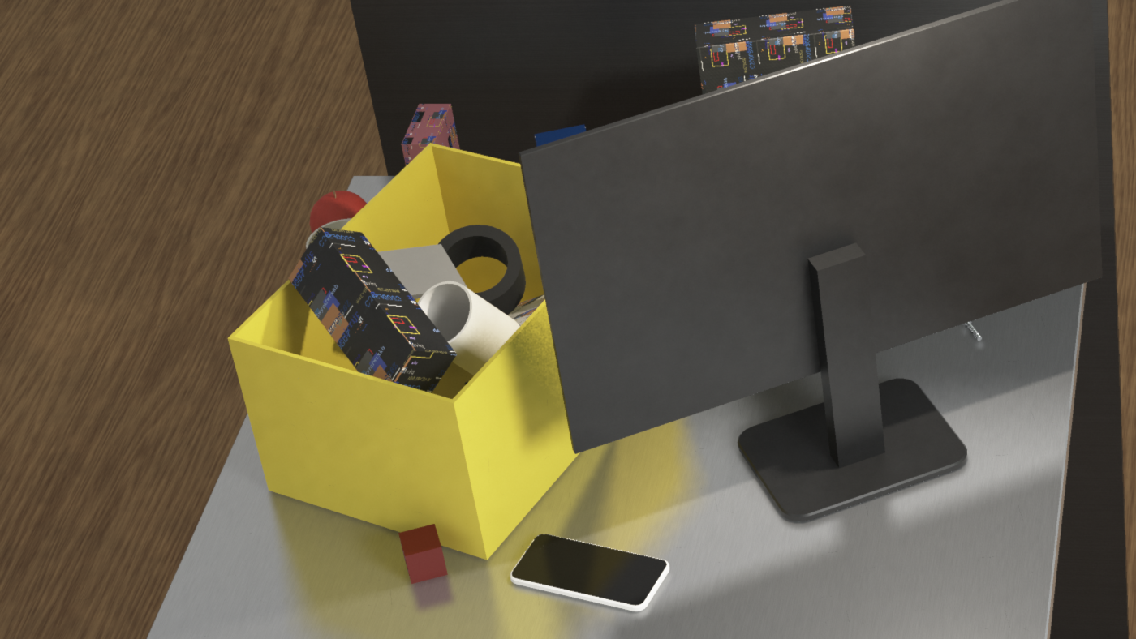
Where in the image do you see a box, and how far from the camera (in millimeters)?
[370, 310], 3082 millimeters

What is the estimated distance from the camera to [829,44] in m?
3.28

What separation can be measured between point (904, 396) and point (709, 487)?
0.25m

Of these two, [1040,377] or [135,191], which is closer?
[1040,377]

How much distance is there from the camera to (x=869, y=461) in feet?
10.31

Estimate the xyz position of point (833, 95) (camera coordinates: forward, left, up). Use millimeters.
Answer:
(2897, -268, 226)

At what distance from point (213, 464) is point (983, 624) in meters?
2.16

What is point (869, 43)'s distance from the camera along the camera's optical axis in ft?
9.46

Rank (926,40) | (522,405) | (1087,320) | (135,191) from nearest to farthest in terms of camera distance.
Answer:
(926,40) → (522,405) → (1087,320) → (135,191)

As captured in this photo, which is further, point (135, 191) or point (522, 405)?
point (135, 191)

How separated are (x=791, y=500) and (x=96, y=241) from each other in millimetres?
2600

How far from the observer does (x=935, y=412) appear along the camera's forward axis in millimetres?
3192

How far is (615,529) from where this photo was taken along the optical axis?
3128mm

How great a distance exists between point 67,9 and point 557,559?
132.61 inches

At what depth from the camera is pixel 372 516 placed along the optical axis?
3183 millimetres

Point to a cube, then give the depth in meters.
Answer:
(423, 553), 3.083 meters

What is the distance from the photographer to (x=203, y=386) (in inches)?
197.40

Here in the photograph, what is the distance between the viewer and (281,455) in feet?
10.53

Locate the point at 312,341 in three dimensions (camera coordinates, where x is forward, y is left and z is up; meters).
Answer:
(3.262, 0.290, -0.025)
